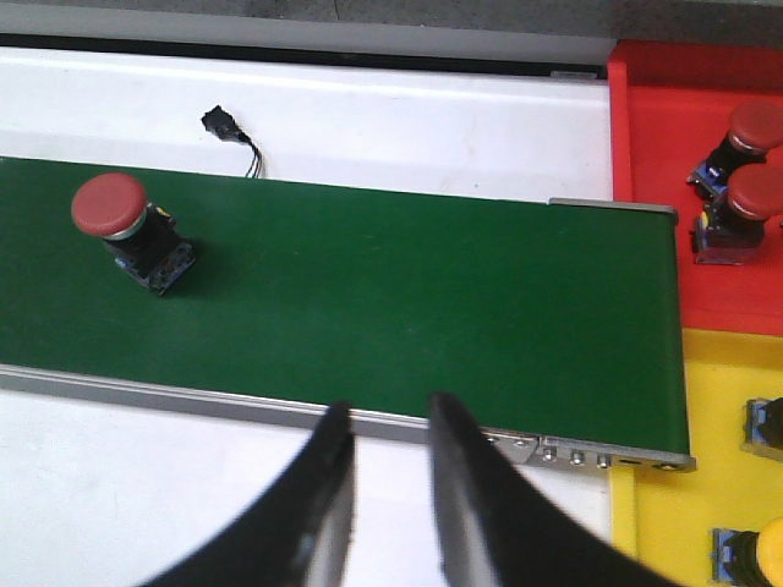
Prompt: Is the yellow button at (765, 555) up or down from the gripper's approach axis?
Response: For pointing at the yellow button at (765, 555), the required vertical shift in the end effector's frame is down.

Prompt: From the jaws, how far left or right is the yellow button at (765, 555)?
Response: Roughly 17.6 centimeters right for the yellow button at (765, 555).

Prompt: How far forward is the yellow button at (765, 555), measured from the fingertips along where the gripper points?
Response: 12.0 centimeters.

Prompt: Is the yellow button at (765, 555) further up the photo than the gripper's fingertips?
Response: No.

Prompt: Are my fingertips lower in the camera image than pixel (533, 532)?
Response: No.

